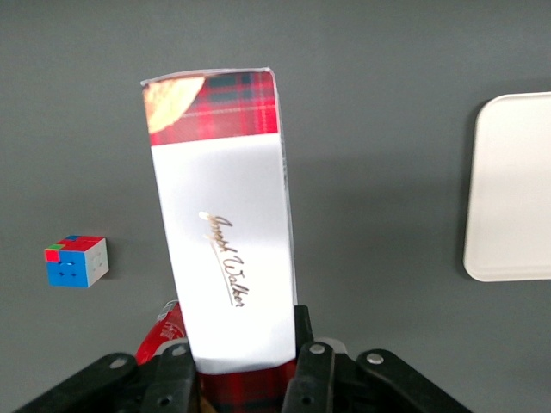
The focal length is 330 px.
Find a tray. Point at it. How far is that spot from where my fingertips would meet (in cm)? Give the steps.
Where the fingertips would meet: pixel (253, 317), depth ~ 16.3 cm
Tray: pixel (513, 194), depth ~ 46.0 cm
Ahead = object depth - fingertip depth = 46.0 - 16.3 = 29.7 cm
Right of the fingertips ~ 33.9 cm
Down from the fingertips ~ -7.5 cm
Total distance = sqrt(ahead**2 + right**2 + down**2) = sqrt(29.7**2 + 33.9**2 + (-7.5)**2) = 45.7 cm
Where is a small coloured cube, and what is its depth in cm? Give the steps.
Location: (77, 262)
Opposite edges: (76, 236), (76, 287)
Apparent span = 287 - 236 = 51 px
Real span ~ 7.4 cm
Depth = focal length * real span / apparent span = 330 * 7.4 / 51 = 47.9 cm
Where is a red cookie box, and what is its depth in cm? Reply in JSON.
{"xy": [221, 233], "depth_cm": 9.2}
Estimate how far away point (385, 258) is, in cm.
48.8
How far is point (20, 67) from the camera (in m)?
0.43
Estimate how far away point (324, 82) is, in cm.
42.7
